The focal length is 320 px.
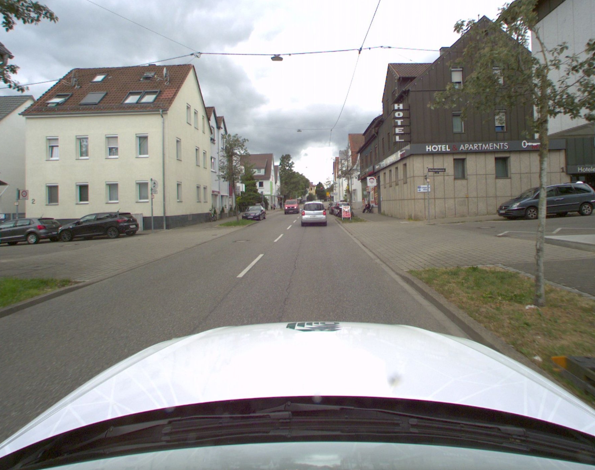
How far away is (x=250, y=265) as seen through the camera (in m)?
8.33

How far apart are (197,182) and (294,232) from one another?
12411 mm

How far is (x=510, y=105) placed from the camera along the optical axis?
442 cm

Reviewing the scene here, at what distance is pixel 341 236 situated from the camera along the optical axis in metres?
14.6

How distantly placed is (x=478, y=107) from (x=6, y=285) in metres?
8.97

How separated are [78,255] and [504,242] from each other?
1370 centimetres

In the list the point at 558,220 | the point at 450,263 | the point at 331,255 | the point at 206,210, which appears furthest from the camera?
the point at 206,210

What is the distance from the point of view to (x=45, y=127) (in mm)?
20950

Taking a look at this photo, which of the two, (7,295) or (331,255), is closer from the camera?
(7,295)

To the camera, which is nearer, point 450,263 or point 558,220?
point 450,263

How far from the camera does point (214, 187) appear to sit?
3143cm

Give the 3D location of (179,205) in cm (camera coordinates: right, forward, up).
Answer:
(-806, 2252, 205)

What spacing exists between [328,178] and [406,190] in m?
36.9

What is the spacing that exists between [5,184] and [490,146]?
23.3 metres

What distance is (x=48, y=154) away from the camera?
70.0 feet

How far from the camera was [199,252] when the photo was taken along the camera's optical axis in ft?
37.3

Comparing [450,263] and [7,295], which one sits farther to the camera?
[450,263]

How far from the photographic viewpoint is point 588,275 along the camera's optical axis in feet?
18.5

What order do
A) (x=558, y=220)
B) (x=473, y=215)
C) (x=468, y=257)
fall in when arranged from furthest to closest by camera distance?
(x=473, y=215)
(x=558, y=220)
(x=468, y=257)

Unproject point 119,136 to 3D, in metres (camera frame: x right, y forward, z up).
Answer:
(-11.44, 20.77, 6.32)

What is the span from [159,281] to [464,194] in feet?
62.1

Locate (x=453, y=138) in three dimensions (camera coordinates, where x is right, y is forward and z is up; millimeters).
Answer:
(9917, 19624, 6023)

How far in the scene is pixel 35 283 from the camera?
22.5 feet
